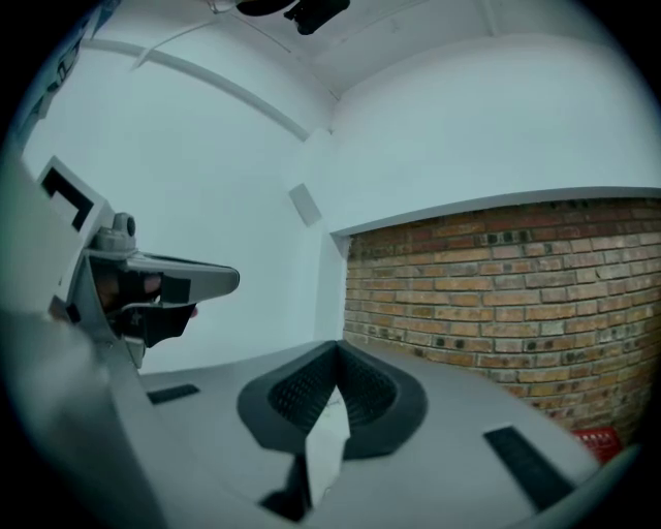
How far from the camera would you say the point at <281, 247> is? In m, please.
That's 0.808 m.

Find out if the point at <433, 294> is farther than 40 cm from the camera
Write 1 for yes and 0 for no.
1

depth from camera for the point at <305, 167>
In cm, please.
I'd estimate 79.8 cm.

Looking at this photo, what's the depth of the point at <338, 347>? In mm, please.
It's about 100 mm away.

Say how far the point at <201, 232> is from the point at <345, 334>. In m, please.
0.867 m or so.

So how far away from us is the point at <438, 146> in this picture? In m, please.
0.499 m, roughly.

